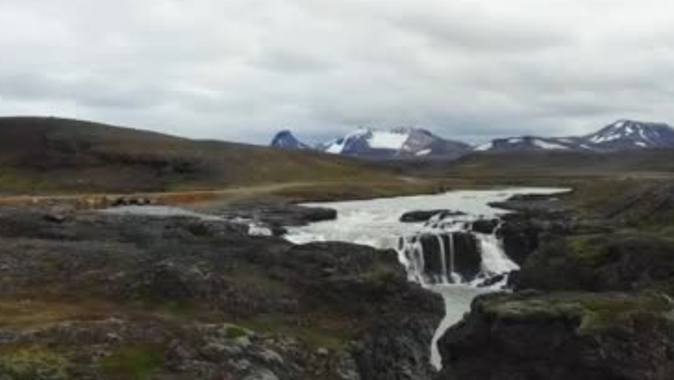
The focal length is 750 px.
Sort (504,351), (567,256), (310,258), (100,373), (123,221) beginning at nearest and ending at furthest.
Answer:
(100,373) → (504,351) → (310,258) → (567,256) → (123,221)

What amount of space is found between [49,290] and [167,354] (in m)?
18.8

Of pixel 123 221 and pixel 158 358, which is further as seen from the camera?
pixel 123 221

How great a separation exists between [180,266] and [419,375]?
1392 centimetres

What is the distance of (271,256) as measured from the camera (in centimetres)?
4468

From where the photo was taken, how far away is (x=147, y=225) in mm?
76265

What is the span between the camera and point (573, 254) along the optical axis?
5915 centimetres

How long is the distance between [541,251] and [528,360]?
3891 cm

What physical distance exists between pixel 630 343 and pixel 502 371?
4.57 m

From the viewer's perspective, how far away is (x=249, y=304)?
35.4m

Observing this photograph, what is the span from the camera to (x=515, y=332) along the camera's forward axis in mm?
26710

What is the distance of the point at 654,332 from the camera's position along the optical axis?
80.2 feet

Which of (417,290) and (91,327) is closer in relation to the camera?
(91,327)

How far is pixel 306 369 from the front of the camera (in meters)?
29.3

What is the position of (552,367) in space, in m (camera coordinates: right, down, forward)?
(7.41, 6.11, 25.33)

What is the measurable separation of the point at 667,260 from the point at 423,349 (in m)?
24.3

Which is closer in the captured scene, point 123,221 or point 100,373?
point 100,373

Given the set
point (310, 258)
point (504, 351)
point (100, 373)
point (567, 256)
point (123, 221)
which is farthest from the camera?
point (123, 221)

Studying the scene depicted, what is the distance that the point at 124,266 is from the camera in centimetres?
4341

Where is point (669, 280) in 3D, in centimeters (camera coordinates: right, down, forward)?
(2132, 582, 4721)

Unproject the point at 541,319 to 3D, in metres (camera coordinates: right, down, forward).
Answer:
(7.30, 4.63, 26.40)

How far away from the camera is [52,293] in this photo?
39.1 metres

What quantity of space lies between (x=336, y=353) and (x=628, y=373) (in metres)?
12.0
